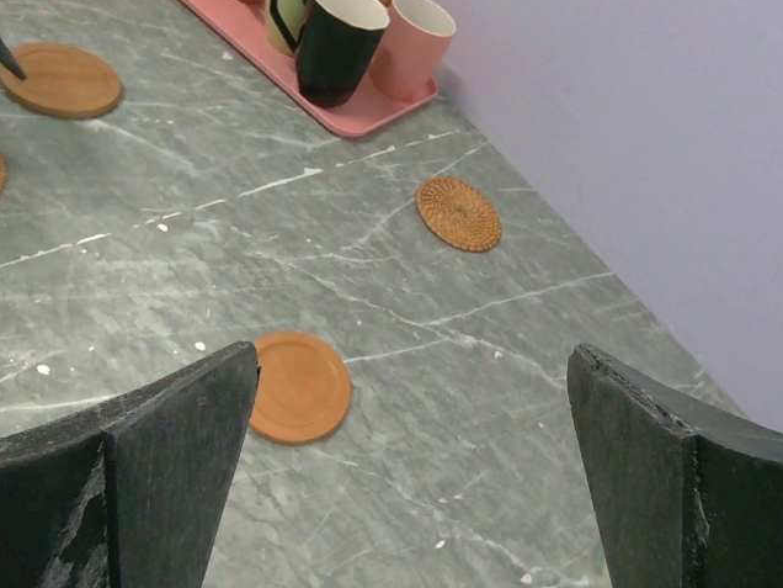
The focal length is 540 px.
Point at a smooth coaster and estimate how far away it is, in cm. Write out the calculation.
Pixel: (301, 408)
Endpoints: (298, 443), (305, 334)
Span in the image = sqrt((305 - 298)^2 + (443 - 334)^2) = 109 px
Actual span: about 8.7 cm
Distance from the camera = focal length * actual span / span in the image = 540 * 8.7 / 109 = 43.1 cm
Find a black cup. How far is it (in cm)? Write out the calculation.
Pixel: (355, 33)
Endpoints: (300, 39), (371, 58)
Span in the image = sqrt((371 - 300)^2 + (58 - 39)^2) = 73 px
Actual span: about 7.5 cm
Distance from the camera = focal length * actual span / span in the image = 540 * 7.5 / 73 = 55.5 cm
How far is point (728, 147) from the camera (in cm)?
55.9
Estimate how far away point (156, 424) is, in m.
0.096
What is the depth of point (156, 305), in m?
0.393
